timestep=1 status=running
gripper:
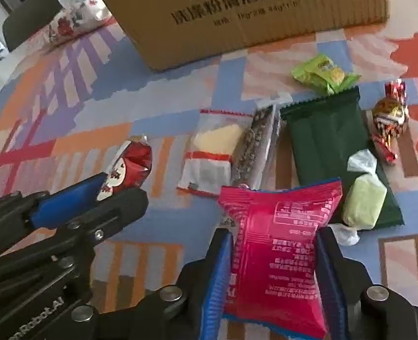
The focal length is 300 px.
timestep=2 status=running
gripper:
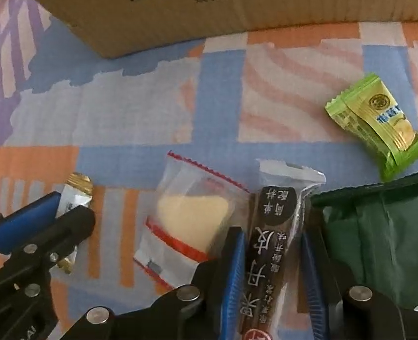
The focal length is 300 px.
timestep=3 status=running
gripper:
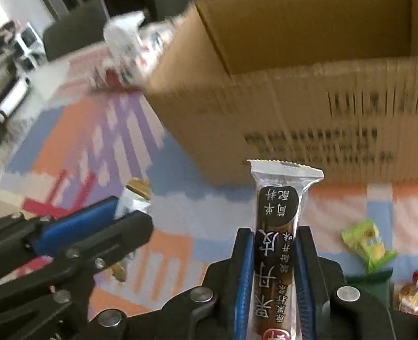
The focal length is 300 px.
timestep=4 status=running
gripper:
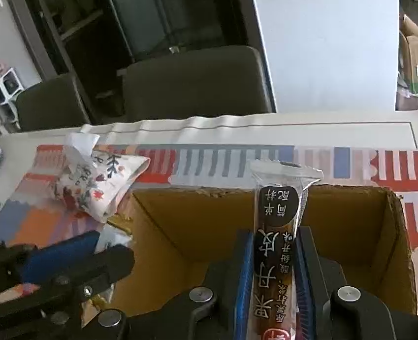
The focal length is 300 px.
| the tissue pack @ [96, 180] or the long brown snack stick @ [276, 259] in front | long brown snack stick |
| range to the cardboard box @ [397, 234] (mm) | 180 |
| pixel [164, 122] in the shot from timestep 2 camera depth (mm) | 161 |
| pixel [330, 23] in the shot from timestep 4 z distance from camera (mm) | 1053 |
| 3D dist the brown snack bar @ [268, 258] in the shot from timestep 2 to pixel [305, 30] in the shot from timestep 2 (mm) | 117 |
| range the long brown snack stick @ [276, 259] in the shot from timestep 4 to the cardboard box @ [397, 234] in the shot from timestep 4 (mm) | 130 |
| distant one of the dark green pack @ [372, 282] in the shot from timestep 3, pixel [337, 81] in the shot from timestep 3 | dark green pack @ [372, 282] in the shot from timestep 3 |
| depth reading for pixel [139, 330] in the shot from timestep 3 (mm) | 71 |
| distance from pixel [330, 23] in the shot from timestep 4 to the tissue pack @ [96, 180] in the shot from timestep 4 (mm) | 1064 |
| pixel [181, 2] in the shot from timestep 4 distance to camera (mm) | 1306 |
